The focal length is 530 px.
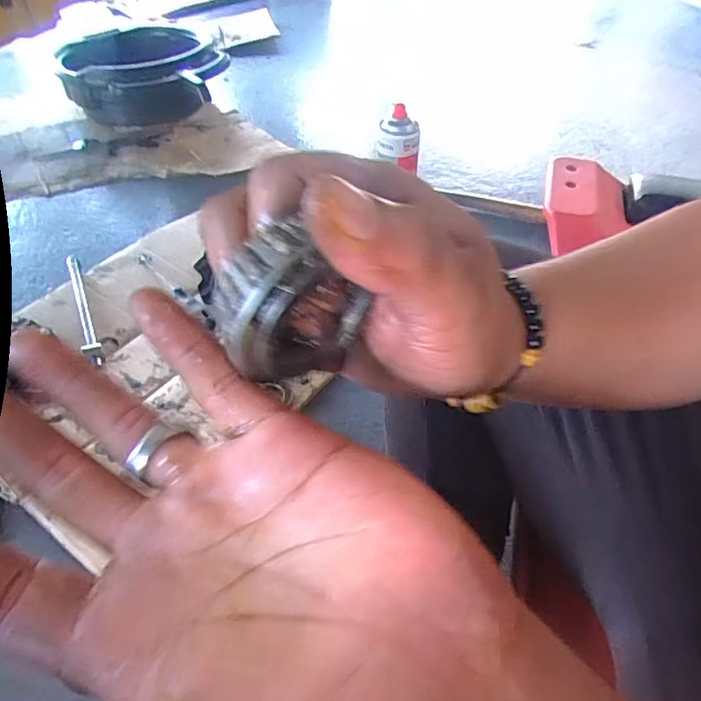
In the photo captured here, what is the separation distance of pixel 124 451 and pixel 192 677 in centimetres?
6.5

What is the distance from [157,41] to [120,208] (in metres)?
0.610

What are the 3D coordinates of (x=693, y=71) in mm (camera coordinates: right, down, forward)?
(927, -753, 1444)

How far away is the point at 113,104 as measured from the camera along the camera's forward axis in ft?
3.948

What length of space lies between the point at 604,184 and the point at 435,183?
0.337m

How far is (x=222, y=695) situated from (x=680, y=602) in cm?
30.5

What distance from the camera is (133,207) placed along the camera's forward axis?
1.031 metres

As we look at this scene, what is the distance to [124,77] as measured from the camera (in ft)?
3.748

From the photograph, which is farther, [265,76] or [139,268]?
[265,76]

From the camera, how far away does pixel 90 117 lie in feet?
4.187

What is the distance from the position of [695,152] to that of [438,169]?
21.65 inches

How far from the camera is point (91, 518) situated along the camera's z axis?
0.490 feet

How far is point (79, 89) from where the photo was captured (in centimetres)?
120.0

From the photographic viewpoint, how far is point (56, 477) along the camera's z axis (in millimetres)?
153

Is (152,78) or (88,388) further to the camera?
(152,78)

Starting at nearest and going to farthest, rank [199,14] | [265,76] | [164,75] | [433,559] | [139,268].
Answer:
[433,559], [139,268], [164,75], [265,76], [199,14]

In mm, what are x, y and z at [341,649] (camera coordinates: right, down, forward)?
(-2, 67, 120)

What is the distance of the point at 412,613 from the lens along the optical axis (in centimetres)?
12.5

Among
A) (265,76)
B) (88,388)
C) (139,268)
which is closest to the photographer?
(88,388)

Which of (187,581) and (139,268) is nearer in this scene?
(187,581)

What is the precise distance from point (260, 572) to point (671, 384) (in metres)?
0.244

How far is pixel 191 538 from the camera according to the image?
0.464 ft

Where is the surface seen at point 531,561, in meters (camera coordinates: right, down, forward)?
(0.154, 0.180, 0.456)
